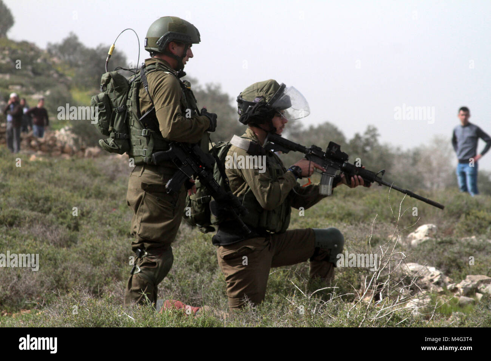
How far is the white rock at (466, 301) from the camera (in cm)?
934.4
